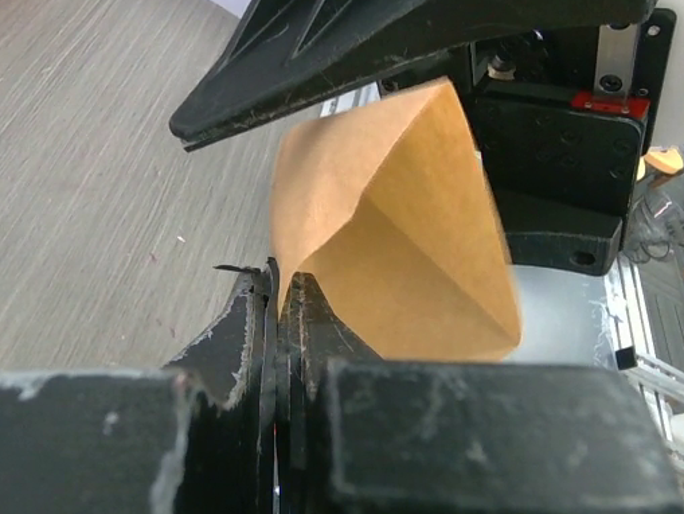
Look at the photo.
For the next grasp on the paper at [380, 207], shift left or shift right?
right
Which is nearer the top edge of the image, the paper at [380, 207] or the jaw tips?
the paper at [380, 207]
